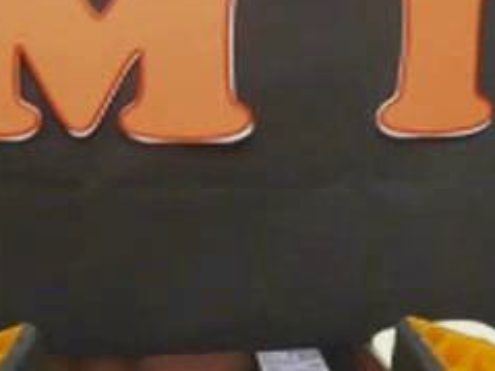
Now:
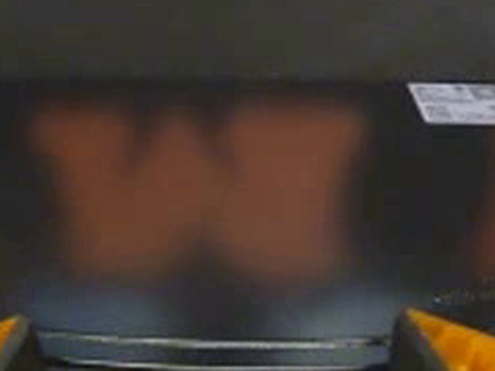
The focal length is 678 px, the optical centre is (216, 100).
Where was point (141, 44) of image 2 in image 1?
[61, 308]
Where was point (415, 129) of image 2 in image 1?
out of view
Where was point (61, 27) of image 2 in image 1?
out of view
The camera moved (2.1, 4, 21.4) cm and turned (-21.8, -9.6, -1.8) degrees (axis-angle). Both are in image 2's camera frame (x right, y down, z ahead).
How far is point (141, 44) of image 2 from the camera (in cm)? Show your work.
In image 1: (61, 308)
Lens distortion: too large to triangulate
Depth ≈ 73.8 cm
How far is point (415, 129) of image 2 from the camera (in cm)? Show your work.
In image 1: out of view, so can't triangulate
Depth ≈ 31.8 cm
